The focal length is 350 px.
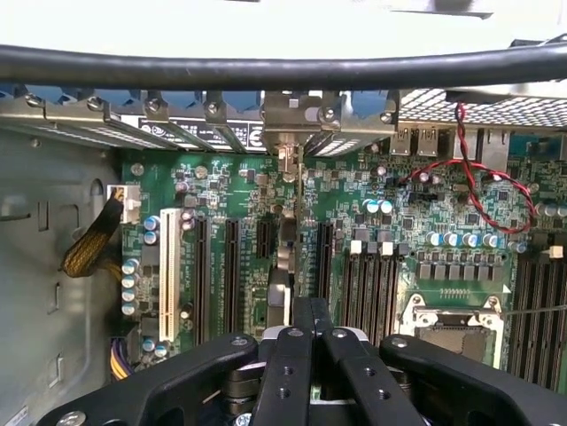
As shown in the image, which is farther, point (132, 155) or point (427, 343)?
point (132, 155)

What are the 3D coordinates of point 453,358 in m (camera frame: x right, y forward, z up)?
(0.048, 0.097, -0.040)

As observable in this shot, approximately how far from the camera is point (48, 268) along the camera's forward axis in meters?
0.170

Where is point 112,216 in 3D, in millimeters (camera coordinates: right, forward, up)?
(-87, 177, 0)

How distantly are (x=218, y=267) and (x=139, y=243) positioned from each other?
5.5cm

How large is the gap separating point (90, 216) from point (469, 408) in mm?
209

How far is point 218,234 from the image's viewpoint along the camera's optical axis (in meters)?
0.235

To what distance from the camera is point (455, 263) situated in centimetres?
24.2

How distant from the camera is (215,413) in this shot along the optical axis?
9.9cm

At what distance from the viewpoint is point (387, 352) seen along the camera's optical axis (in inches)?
4.10

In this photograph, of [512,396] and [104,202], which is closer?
[512,396]

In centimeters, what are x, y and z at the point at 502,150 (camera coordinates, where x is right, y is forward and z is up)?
(13.2, 20.8, 4.0)

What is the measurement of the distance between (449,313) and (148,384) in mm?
215

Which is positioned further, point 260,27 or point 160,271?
point 160,271

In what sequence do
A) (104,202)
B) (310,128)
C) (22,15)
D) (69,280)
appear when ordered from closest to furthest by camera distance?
(22,15) → (310,128) → (69,280) → (104,202)

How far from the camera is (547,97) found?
86mm

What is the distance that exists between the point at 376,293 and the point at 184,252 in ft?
0.439

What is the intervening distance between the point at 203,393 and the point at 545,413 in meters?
0.080

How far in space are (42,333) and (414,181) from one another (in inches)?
9.09

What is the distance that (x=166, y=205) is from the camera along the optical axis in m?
0.232

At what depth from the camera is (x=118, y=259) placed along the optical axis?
0.748ft

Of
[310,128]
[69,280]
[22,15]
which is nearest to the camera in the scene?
[22,15]

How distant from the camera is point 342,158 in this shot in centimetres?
23.4
